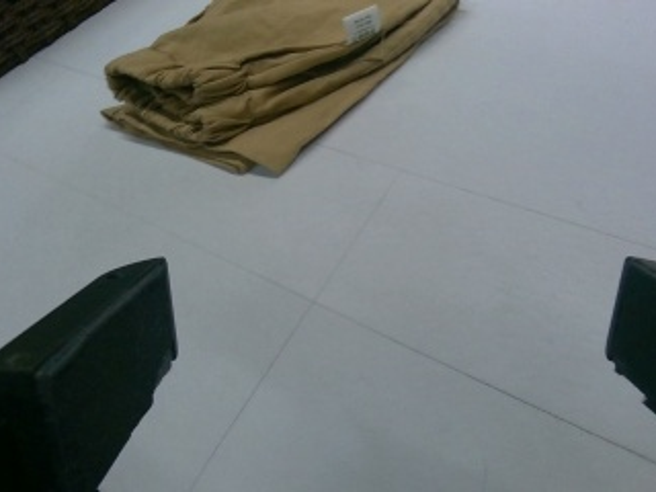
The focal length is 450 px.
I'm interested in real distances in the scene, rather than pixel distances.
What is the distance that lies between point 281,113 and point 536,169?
0.155 meters

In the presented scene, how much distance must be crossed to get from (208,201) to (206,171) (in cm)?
2.6

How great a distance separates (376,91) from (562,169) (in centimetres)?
12.9

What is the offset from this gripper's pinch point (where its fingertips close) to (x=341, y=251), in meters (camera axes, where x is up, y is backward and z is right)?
(0.004, -0.115, -0.007)

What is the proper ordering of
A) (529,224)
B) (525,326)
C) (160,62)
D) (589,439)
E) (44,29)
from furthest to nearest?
(44,29)
(160,62)
(529,224)
(525,326)
(589,439)

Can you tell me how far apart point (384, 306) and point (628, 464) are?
4.27 inches

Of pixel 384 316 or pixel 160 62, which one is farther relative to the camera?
pixel 160 62

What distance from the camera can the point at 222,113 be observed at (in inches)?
10.57

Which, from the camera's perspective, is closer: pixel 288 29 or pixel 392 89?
pixel 392 89

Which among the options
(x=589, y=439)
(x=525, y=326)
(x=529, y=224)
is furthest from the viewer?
(x=529, y=224)

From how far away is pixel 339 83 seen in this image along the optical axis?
0.289 metres

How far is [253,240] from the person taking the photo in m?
0.239

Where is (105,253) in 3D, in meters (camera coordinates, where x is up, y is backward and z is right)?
(-0.004, -0.250, -0.122)

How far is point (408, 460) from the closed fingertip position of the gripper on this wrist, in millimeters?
93

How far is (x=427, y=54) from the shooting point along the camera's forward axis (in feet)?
1.027

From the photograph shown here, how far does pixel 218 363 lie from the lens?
0.201 m

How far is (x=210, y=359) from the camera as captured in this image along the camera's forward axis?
0.203 meters

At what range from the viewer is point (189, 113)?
0.905 ft

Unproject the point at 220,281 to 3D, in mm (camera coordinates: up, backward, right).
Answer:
(-18, -227, -54)

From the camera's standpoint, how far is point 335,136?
277 millimetres

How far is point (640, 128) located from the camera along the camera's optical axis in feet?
0.798

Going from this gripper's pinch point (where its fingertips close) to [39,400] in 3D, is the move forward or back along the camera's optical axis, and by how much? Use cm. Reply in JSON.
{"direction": "back", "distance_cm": 5.5}

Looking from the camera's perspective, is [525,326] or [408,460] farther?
[525,326]

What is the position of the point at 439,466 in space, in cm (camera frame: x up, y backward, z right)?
(-8.2, -16.3, 4.2)

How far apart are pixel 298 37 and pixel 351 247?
171 mm

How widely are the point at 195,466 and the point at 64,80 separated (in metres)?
0.331

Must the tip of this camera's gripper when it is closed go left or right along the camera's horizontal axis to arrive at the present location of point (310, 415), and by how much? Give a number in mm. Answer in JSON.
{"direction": "left", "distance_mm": 21}
